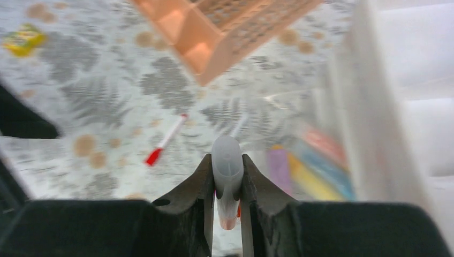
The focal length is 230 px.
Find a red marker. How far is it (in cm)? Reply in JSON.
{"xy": [152, 160], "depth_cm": 38.3}
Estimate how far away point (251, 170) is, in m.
0.111
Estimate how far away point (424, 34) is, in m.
0.191
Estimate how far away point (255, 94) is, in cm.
41.6
